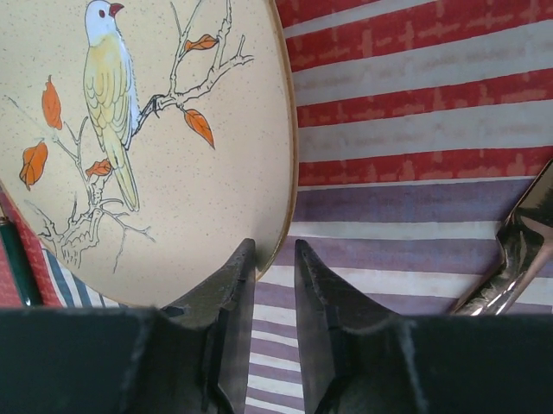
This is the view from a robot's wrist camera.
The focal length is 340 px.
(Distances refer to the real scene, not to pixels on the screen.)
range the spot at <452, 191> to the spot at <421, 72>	1.8 inches
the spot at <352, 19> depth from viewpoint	4.9 inches
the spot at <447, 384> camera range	1.2 inches
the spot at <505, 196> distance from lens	4.8 inches
